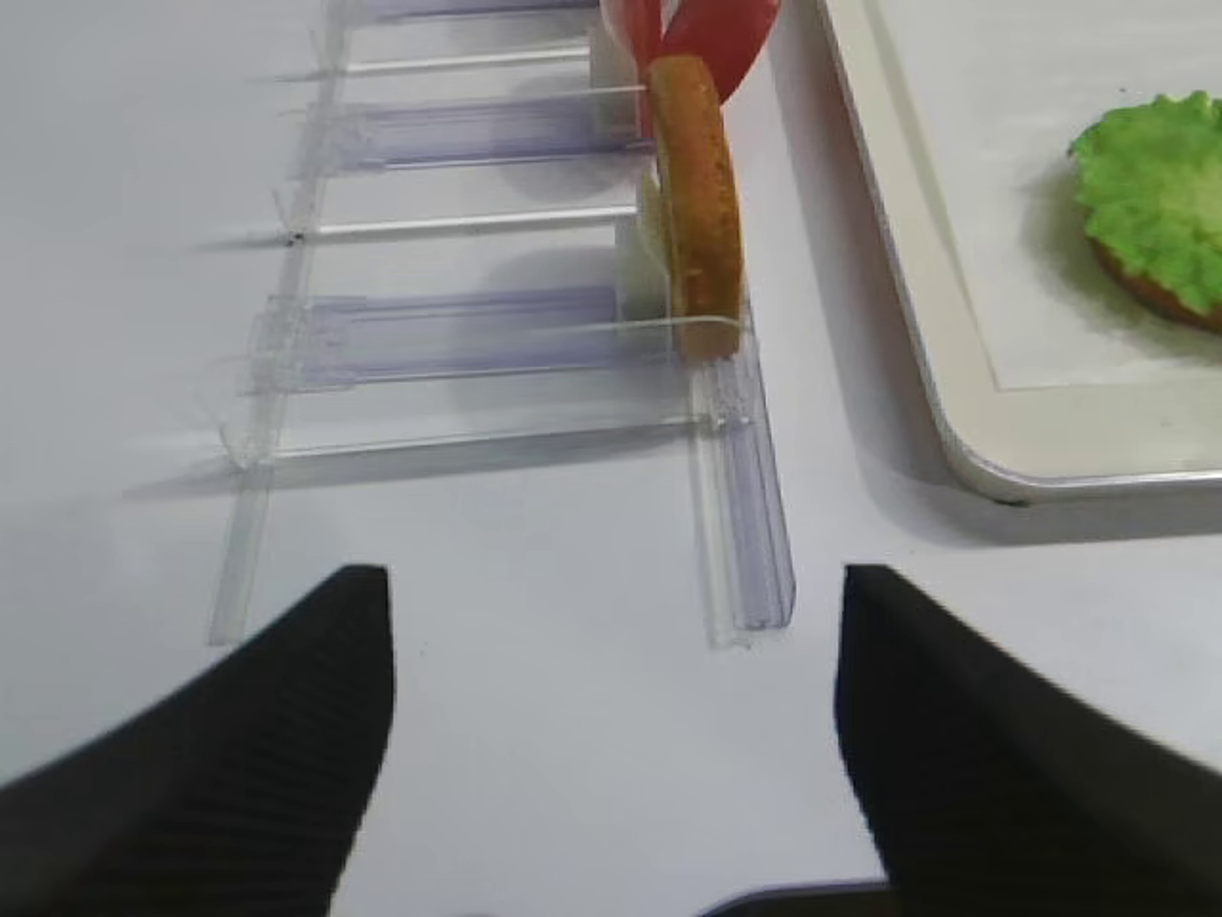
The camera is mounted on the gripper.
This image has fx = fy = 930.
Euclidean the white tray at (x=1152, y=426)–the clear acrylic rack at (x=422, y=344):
26 centimeters
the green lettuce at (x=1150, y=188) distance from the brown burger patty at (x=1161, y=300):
5 centimeters
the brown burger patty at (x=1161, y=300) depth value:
33 centimeters
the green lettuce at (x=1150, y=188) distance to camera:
35 centimeters
